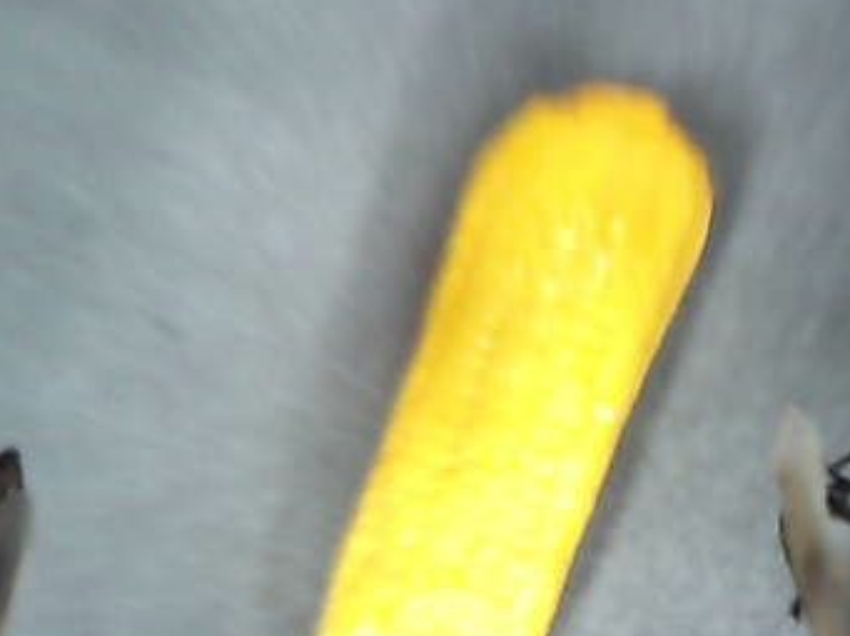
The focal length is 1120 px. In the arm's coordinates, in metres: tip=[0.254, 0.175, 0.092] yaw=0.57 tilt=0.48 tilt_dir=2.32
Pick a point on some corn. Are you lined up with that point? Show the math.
Corn: at (517, 432)
Where the gripper would land: (441, 449)
Gap right in the image ≈ 0.013 m
Gap up in the image ≈ 0.004 m
Image right, in the arm's axes = (cos(yaw), sin(yaw)) = (cos(0.57), sin(0.57)) = (0.842, 0.540)
Image up, in the arm's axes = (-sin(yaw), cos(yaw)) = (-0.540, 0.842)
Move = gap right × image right + gap up × image up = 0.013 × (0.842, 0.540) + 0.004 × (-0.540, 0.842) = (0.009, 0.010) m
Goal = tip + move = (0.254, 0.175) + (0.009, 0.010) = (0.263, 0.185) m
Distance to move = √(0.009² + 0.010²) = 0.013 m
Lined up (within 0.02 m)? 0.013 < 0.02, so yes
